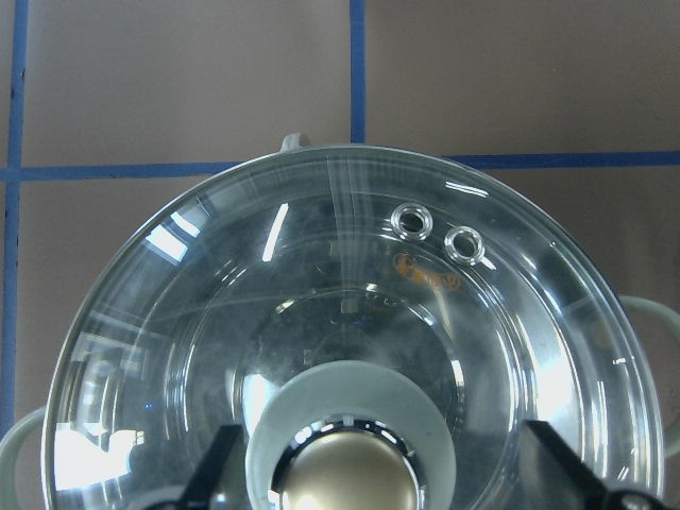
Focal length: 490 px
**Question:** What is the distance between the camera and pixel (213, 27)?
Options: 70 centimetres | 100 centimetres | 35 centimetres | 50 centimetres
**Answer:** 35 centimetres

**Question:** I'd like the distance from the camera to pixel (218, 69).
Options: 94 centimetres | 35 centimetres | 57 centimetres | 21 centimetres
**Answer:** 35 centimetres

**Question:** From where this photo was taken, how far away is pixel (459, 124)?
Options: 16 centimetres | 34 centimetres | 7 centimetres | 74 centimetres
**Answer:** 34 centimetres

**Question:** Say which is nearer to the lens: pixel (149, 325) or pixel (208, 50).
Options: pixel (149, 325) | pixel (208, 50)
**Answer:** pixel (149, 325)

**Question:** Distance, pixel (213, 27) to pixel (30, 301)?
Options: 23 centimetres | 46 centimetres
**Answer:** 23 centimetres

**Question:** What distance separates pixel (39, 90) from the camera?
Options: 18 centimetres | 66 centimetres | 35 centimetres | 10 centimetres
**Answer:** 35 centimetres

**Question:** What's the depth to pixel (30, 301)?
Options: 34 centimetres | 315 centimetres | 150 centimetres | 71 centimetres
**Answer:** 34 centimetres

